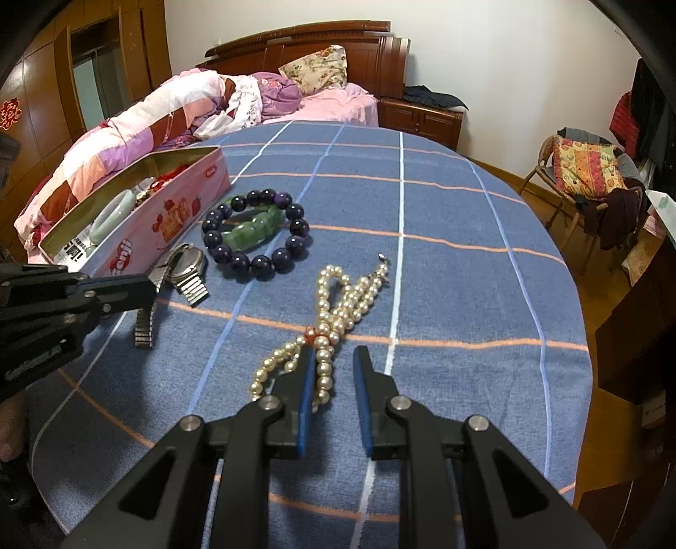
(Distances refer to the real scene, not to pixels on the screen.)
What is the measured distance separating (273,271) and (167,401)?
107 millimetres

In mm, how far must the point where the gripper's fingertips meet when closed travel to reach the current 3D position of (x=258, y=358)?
38

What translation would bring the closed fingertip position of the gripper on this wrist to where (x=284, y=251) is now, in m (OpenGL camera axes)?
(-0.031, 0.061, -0.038)

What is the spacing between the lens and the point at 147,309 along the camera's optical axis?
0.450 ft

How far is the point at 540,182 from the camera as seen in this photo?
138.9 centimetres

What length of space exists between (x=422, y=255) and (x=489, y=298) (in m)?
0.06

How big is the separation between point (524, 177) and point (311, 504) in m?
2.28

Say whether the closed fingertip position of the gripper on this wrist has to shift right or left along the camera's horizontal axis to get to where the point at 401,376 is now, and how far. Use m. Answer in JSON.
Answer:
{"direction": "right", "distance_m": 0.034}

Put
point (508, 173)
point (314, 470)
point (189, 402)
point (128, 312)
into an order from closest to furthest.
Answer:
point (314, 470) → point (189, 402) → point (128, 312) → point (508, 173)

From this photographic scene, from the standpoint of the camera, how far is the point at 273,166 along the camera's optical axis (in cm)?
27.7

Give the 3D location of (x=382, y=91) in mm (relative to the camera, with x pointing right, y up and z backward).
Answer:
(350, 1291, -1314)

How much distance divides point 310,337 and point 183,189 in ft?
0.60

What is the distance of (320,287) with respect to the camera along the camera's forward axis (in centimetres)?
14.4

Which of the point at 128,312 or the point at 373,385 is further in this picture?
the point at 128,312

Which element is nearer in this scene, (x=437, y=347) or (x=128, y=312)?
(x=437, y=347)

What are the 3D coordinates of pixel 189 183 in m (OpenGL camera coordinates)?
(-0.131, 0.098, -0.203)

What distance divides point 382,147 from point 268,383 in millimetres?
309

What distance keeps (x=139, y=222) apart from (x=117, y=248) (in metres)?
0.03

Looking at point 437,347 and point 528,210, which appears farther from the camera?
point 528,210

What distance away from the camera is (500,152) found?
144.4cm

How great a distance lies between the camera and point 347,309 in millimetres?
142

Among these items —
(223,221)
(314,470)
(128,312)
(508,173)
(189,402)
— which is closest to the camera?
(314,470)

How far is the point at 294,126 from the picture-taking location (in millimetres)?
361

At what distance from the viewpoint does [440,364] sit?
11.9 cm

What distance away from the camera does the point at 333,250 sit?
18.1 centimetres

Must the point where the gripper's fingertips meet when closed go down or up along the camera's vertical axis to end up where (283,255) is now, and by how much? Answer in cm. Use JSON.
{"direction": "up", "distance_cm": 5.8}

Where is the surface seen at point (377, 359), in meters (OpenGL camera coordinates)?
(0.024, -0.036, -0.125)
